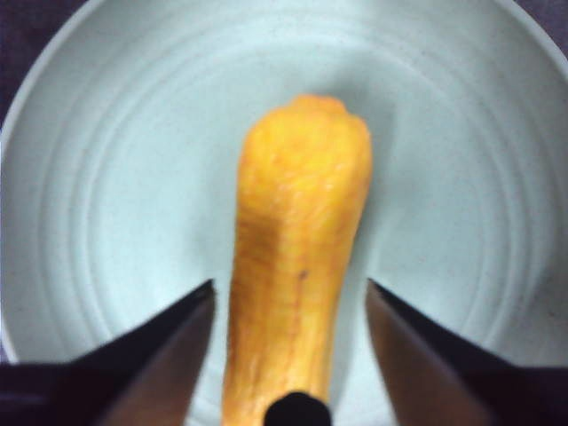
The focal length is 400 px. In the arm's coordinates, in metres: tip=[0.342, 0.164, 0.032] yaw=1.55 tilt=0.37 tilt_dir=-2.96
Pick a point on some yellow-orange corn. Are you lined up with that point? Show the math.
Yellow-orange corn: pixel (297, 266)
Where the gripper would land: (290, 289)
Gap right in the image ≈ 0.003 m
Gap up in the image ≈ 0.010 m
Image right, in the arm's axes = (cos(yaw), sin(yaw)) = (cos(1.55), sin(1.55)) = (0.021, 1.000)
Image up, in the arm's axes = (-sin(yaw), cos(yaw)) = (-1.000, 0.021)
Move = gap right · image right + gap up · image up = 0.003 · (0.021, 1.000) + 0.010 · (-1.000, 0.021) = (-0.010, 0.003) m
New position = tip + move = (0.342, 0.164) + (-0.010, 0.003) = (0.332, 0.167) m
Length of the move = √((-0.010)² + 0.003²) = 0.010 m
Lined up (within 0.02 m)? 0.010 < 0.02, so yes
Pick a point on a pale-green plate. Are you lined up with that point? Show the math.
Pale-green plate: pixel (106, 177)
Where the gripper would land: (290, 289)
Gap right in the image ≈ -0.070 m
Gap up in the image ≈ 0.037 m
Image right, in the arm's axes = (cos(yaw), sin(yaw)) = (cos(1.55), sin(1.55)) = (0.021, 1.000)
Image up, in the arm's axes = (-sin(yaw), cos(yaw)) = (-1.000, 0.021)
Move = gap right · image right + gap up · image up = -0.070 · (0.021, 1.000) + 0.037 · (-1.000, 0.021) = (-0.038, -0.069) m
New position = tip + move = (0.342, 0.164) + (-0.038, -0.069) = (0.304, 0.095) m
Length of the move = √((-0.038)² + (-0.069)²) = 0.079 m
Lined up (within 0.02 m)? 0.079 ≥ 0.02, so no
